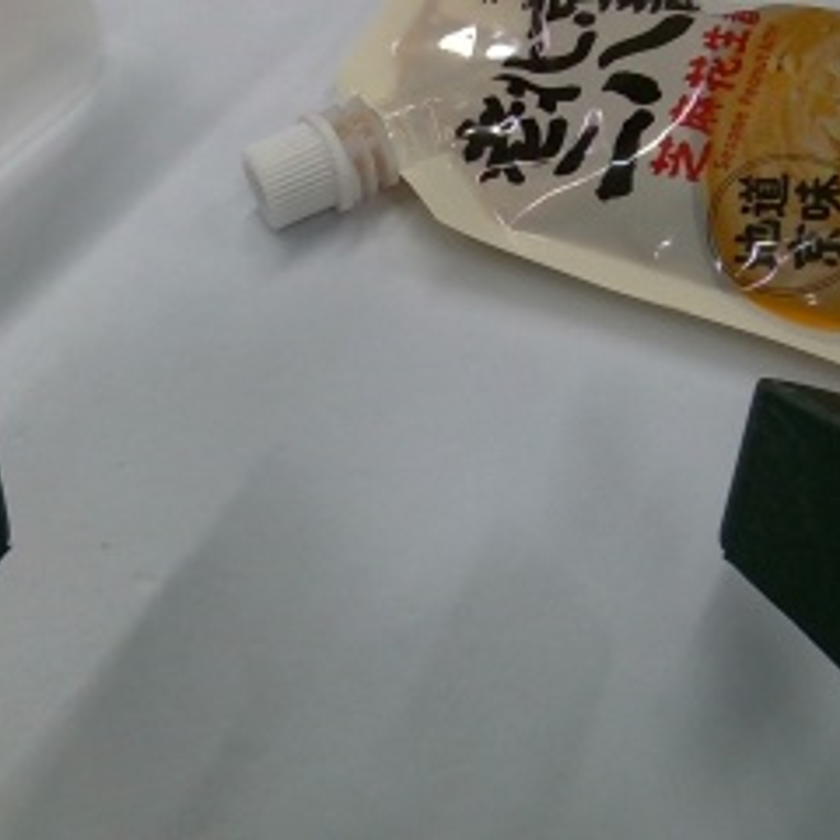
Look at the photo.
- width of the white cap in scene: 1.7 cm
